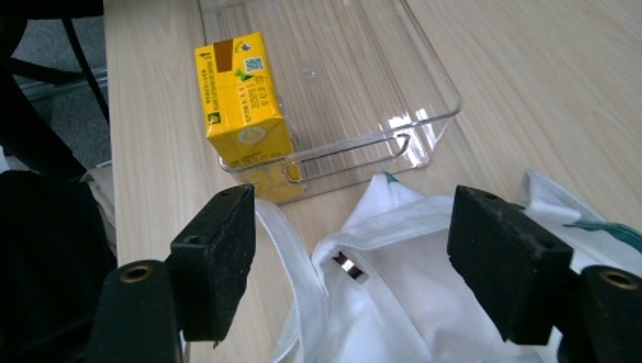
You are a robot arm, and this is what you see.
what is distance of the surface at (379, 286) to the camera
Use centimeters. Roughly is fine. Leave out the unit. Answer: 22
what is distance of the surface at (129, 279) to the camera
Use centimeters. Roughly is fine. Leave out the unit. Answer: 6
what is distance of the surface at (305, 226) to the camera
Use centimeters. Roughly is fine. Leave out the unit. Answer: 26
